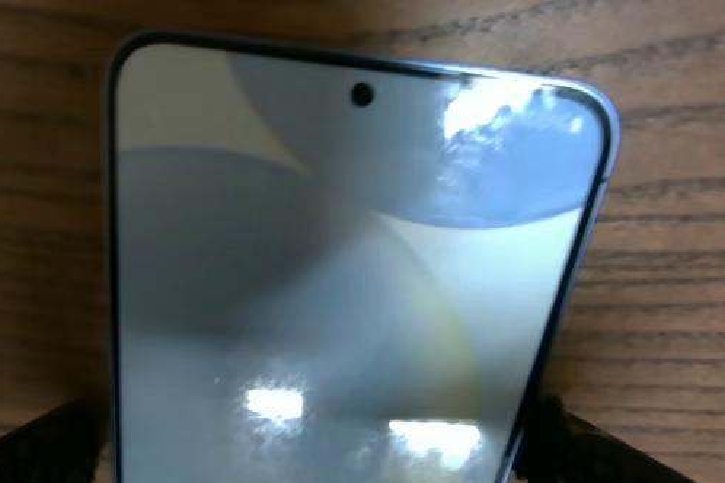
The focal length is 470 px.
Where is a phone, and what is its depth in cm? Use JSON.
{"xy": [355, 195], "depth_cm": 7.9}
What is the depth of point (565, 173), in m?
0.077
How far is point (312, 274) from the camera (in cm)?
8.3
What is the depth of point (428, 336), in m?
0.087
